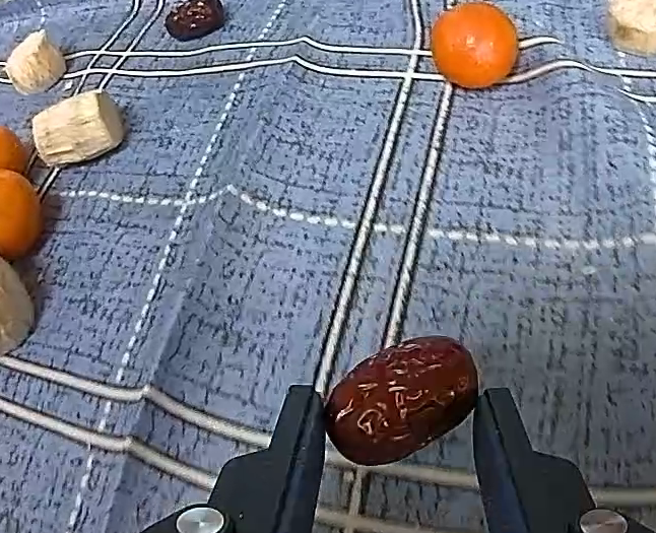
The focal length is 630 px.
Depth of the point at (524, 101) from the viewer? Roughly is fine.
I'd estimate 20 centimetres.

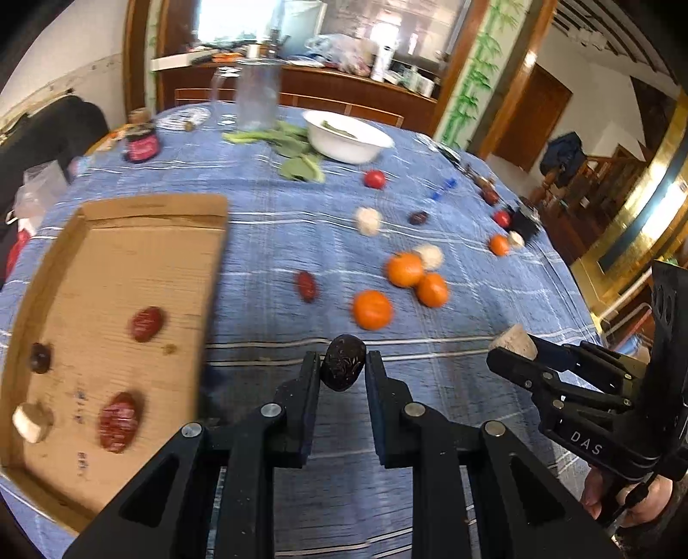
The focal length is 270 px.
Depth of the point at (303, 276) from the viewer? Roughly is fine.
I'd estimate 22 centimetres.

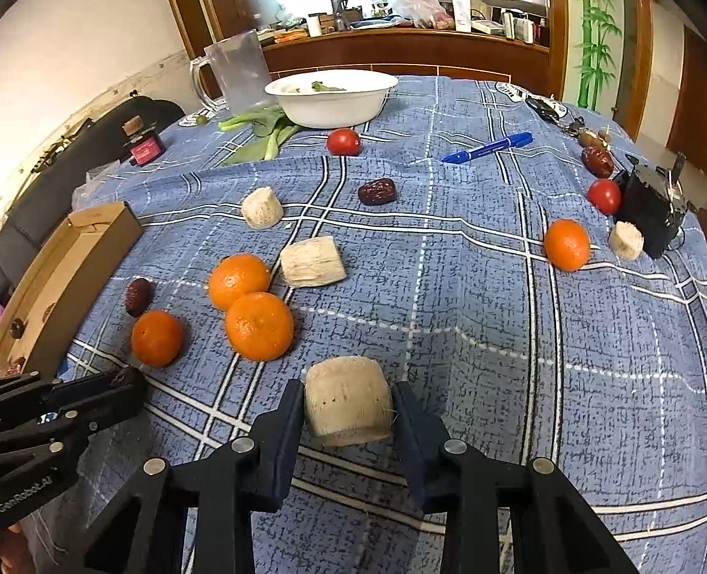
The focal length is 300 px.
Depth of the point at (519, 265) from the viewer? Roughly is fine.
I'd estimate 16 centimetres.

